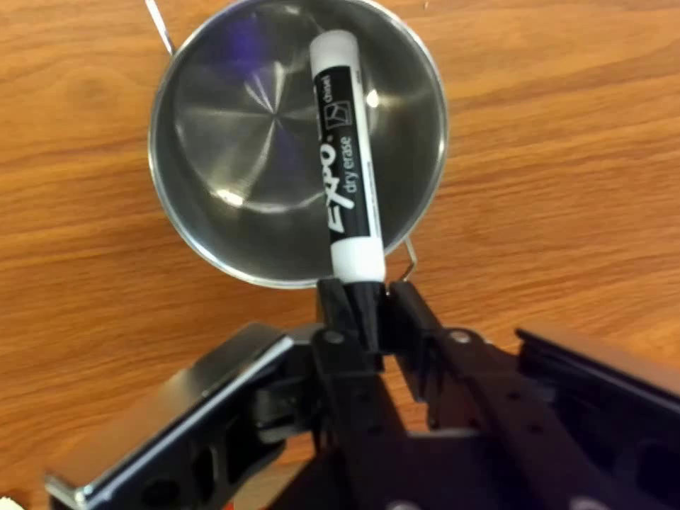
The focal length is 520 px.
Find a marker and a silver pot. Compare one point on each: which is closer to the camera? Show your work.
Marker: pixel (347, 167), depth ≈ 17.2 cm
Silver pot: pixel (234, 119), depth ≈ 22.3 cm
Depths: 17.2 < 22.3
Closer: marker
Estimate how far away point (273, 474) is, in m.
0.114
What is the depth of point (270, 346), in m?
0.119
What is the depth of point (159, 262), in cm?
26.6
